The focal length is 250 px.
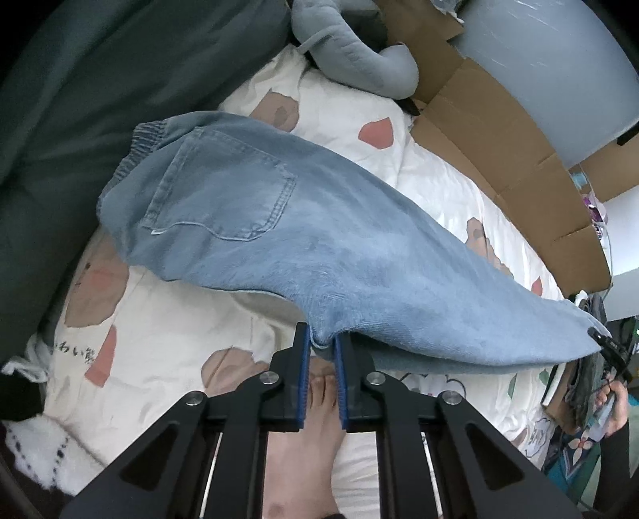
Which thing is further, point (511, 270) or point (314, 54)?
point (511, 270)

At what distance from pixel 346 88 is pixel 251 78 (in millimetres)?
161

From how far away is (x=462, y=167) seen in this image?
499 millimetres

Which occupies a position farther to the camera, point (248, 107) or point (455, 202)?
point (455, 202)

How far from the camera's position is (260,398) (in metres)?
0.067

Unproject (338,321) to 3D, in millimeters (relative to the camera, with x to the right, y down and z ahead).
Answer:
(10, 26, 115)

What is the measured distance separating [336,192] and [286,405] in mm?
208

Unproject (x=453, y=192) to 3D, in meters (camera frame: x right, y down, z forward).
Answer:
(0.276, -0.150, 0.433)

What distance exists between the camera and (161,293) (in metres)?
0.259

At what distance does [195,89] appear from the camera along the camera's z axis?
21.1 cm

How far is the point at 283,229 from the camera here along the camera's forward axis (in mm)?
202

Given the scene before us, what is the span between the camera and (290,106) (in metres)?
0.322

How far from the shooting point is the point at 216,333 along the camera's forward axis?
0.858 feet

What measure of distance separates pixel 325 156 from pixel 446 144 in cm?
45.7

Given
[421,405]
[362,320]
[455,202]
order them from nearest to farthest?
[421,405] < [362,320] < [455,202]

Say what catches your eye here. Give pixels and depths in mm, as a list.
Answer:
- quilt (168, 331): 250 mm

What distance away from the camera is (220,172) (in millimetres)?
218

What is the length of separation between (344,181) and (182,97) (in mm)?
220
